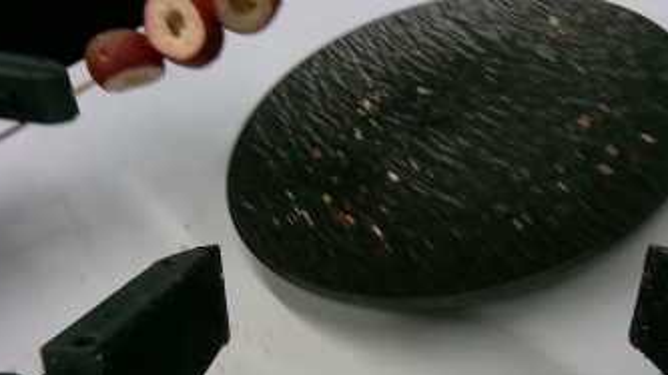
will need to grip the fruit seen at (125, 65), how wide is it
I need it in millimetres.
Something like 26 millimetres.
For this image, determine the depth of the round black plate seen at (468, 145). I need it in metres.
Estimated at 0.198 metres.
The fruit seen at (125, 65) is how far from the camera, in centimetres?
Estimated at 17.5 centimetres.
